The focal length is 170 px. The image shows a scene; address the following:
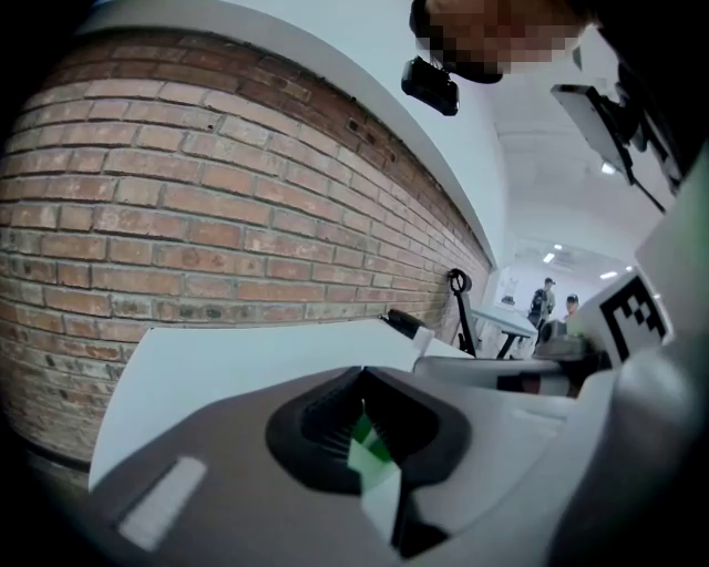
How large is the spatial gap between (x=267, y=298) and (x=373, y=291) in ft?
1.19

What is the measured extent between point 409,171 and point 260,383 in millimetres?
794

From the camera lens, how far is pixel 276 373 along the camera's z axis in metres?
0.26

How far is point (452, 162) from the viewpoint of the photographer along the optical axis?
54.0 cm

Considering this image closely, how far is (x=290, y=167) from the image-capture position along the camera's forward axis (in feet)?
1.09

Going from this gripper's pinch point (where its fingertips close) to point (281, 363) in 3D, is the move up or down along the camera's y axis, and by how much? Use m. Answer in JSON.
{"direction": "down", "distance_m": 0.102}

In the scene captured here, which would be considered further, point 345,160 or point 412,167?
point 412,167

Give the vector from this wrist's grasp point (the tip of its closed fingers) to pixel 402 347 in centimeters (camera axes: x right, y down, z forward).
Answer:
(12.5, 13.5, 35.0)

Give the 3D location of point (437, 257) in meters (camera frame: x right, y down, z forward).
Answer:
(0.449, -0.143, 0.882)

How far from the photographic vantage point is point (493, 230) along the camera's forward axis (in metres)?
1.32

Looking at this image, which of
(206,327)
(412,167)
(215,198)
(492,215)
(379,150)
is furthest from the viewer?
(492,215)

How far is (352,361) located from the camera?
13.84 inches

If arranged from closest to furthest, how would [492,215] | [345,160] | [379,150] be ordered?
[345,160] < [379,150] < [492,215]

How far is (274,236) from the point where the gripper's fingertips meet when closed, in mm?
353

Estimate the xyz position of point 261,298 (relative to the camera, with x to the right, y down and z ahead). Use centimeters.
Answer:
(-22.8, 3.8, 36.8)

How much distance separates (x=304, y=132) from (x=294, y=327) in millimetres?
508

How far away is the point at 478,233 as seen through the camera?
113.8 cm

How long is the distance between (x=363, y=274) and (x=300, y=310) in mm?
237

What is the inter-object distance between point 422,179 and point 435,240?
1.078 feet

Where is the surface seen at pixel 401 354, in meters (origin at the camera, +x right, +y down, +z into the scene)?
(0.119, 0.193, 0.418)

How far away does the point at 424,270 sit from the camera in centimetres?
82.4

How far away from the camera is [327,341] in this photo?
40.9 cm

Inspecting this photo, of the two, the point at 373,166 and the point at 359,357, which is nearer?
the point at 359,357

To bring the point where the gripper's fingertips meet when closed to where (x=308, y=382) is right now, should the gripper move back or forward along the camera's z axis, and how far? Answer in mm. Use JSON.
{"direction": "back", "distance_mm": 26}

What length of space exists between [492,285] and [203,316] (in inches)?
128.94

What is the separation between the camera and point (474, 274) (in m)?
1.58

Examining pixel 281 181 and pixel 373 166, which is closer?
pixel 281 181
